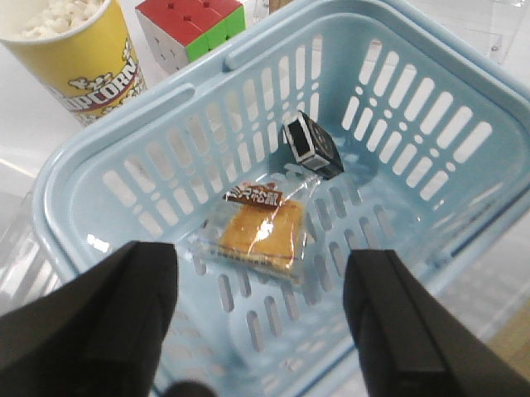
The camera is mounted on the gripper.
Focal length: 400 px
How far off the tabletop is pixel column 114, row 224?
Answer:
About 11.2 cm.
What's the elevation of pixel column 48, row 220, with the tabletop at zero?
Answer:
About 19.2 cm.
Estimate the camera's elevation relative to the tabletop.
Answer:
About 42.2 cm.
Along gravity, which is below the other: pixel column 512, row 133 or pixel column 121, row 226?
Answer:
Pixel column 121, row 226.
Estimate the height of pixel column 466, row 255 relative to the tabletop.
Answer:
About 18.8 cm.
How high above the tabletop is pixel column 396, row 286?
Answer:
About 32.5 cm.
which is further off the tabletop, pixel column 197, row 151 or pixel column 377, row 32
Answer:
Pixel column 377, row 32.
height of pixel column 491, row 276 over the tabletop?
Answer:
About 0.0 cm.
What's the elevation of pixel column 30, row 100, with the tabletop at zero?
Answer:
About 0.0 cm.
